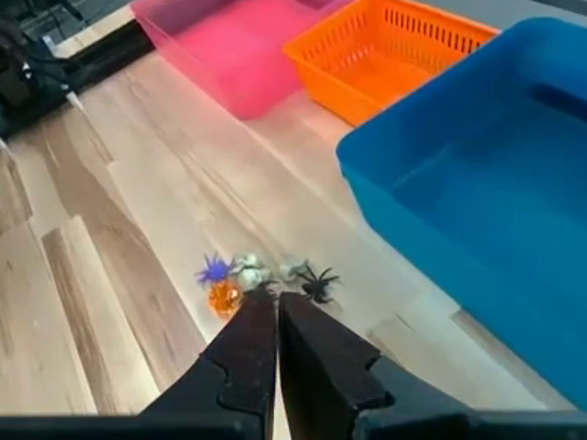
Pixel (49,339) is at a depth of thirty-seven centimetres.
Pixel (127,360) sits thirty-four centimetres from the camera.
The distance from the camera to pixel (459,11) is two hundred three centimetres.
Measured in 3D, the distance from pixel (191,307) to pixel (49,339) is twelve centimetres.
